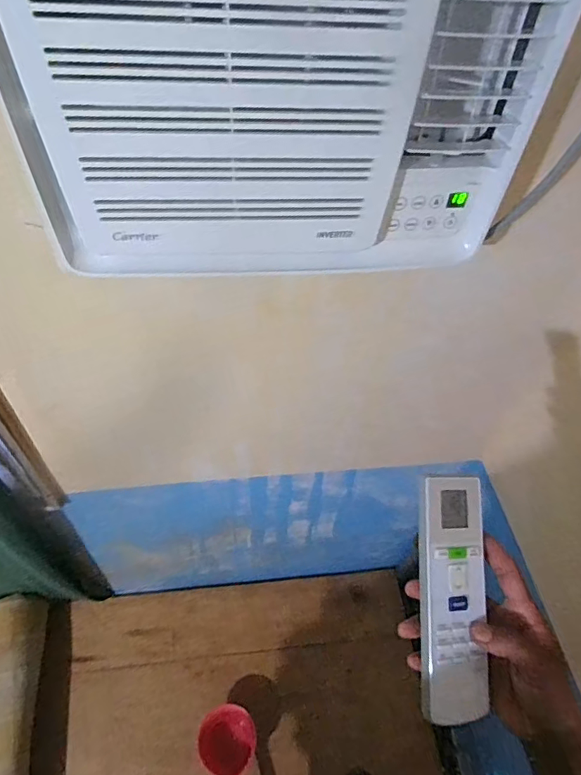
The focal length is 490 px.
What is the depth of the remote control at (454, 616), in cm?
39.5
